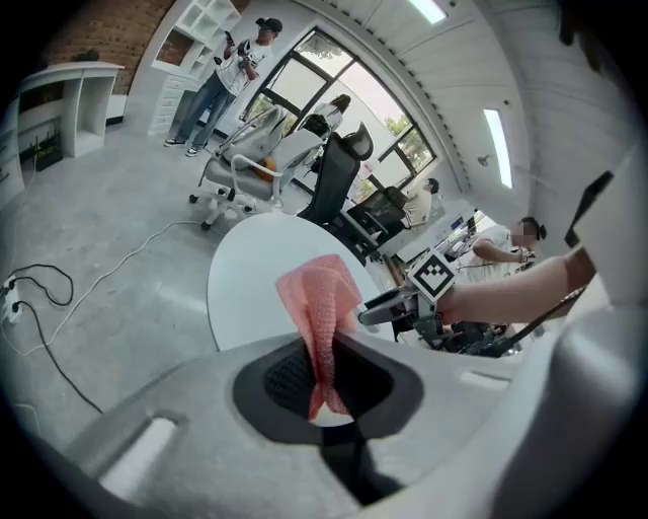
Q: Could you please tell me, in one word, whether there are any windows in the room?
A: Yes
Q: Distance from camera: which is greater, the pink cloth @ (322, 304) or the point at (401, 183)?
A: the point at (401, 183)
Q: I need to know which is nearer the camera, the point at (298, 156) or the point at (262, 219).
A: the point at (262, 219)
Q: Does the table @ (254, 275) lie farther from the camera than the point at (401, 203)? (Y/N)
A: N
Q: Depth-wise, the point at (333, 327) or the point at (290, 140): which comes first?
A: the point at (333, 327)
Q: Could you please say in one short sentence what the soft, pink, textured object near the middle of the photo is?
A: It is a pink cloth.
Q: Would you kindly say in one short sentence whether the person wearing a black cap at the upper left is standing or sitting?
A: The person is standing.
